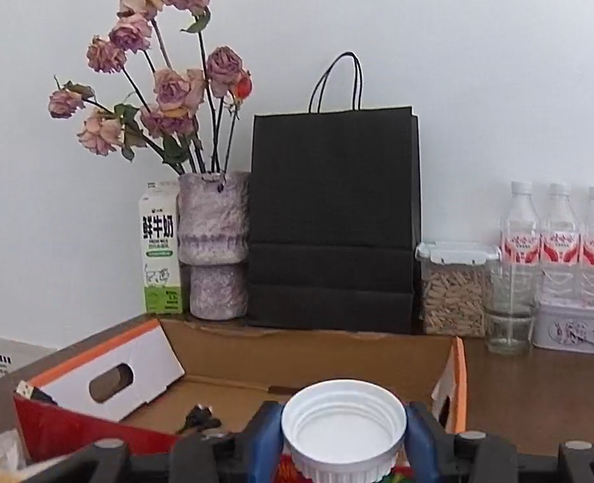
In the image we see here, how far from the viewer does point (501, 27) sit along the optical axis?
68.6 centimetres

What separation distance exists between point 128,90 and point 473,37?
2.184ft

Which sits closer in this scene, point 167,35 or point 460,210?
point 460,210

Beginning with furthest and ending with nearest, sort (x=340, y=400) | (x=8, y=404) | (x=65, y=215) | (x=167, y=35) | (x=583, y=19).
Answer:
1. (x=65, y=215)
2. (x=167, y=35)
3. (x=583, y=19)
4. (x=8, y=404)
5. (x=340, y=400)

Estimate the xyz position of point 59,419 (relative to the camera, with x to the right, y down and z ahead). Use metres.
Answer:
(-0.172, 0.121, 0.301)

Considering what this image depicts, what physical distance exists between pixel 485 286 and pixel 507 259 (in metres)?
0.063

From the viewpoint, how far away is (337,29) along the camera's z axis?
0.781 m

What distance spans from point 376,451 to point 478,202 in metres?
0.675

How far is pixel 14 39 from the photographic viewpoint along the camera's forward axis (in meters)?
1.067

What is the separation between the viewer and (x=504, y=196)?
0.714 m

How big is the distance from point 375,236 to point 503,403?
0.308 meters

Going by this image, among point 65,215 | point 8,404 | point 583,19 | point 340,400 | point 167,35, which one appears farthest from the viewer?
point 65,215

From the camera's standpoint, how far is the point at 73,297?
1.051 meters

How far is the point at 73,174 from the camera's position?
1015mm

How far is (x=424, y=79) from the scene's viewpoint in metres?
0.741

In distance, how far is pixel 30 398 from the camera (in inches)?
12.86

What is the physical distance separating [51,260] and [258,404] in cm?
82.6

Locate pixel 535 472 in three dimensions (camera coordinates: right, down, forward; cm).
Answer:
(4.8, 4.6, 8.2)

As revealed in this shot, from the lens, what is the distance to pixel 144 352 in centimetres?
48.9

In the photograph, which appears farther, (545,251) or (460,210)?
(460,210)

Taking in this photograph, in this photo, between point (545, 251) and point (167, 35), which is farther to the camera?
point (167, 35)

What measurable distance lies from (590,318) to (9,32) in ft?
4.777

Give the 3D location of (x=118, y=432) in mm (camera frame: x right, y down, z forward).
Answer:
(-118, 119, 283)
